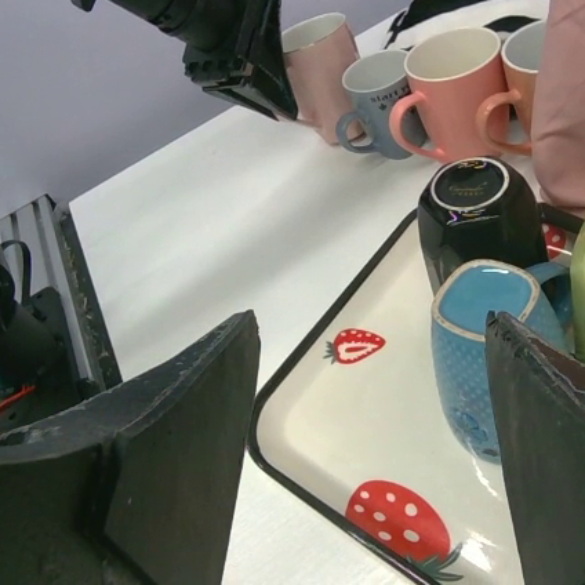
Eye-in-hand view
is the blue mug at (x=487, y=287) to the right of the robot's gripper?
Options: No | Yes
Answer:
Yes
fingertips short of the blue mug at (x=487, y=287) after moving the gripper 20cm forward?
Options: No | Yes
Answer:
No
